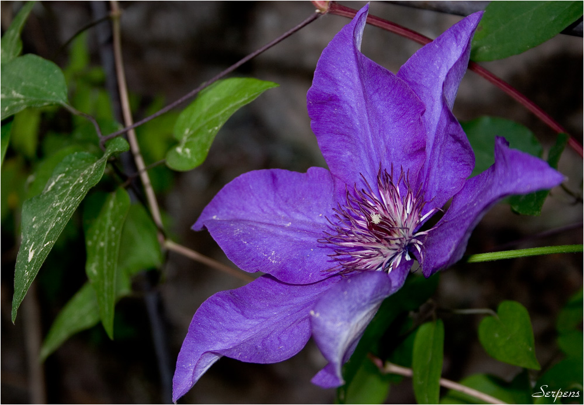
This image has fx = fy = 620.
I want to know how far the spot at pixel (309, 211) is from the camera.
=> 8.3 inches
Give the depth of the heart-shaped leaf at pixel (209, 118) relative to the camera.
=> 9.3 inches
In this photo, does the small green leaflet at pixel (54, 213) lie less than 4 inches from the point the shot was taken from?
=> no
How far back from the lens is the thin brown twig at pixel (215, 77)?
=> 8.8 inches
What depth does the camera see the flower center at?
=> 8.1 inches
